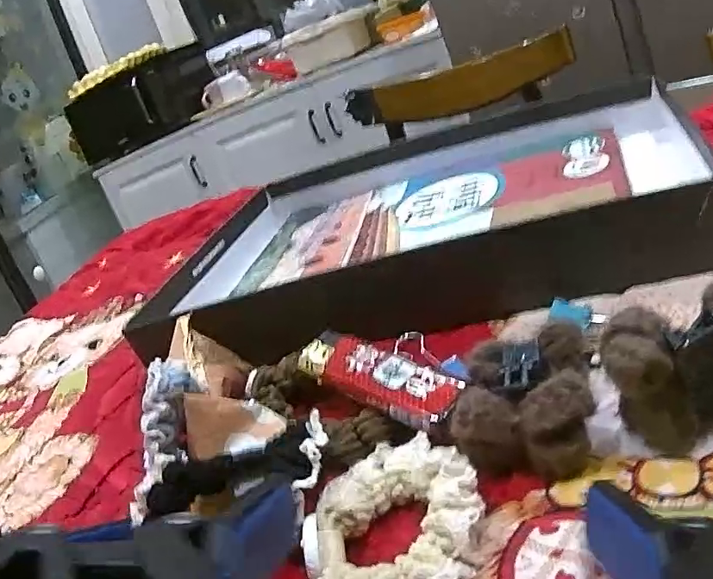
- When you look at this photo, can you tell me which of the two, the spot at (x=640, y=22) or the spot at (x=574, y=239), is positioned farther away from the camera that took it? Use a full sentence.
- Of the spot at (x=640, y=22) and the spot at (x=574, y=239), the one farther from the camera is the spot at (x=640, y=22).
- Next, the distance between the spot at (x=490, y=563) and the spot at (x=417, y=463). I need it in cm. Use a full sentence.
- The spot at (x=417, y=463) lies at a distance from the spot at (x=490, y=563) of about 4.1 cm.
- For this image, determine the depth of the spot at (x=173, y=149). I need it in cm. Use a full sentence.
- From where the picture was taken, the spot at (x=173, y=149) is about 208.4 cm away.
- Which one is farther, camera-wise: the spot at (x=490, y=563) or the spot at (x=255, y=221)? Use a full sentence.
- Out of the spot at (x=490, y=563) and the spot at (x=255, y=221), the one further from the camera is the spot at (x=255, y=221).
- How far does the camera sit from the spot at (x=417, y=463) in cm? Use a full sentence.
- The spot at (x=417, y=463) appears at a camera distance of 19.3 cm.
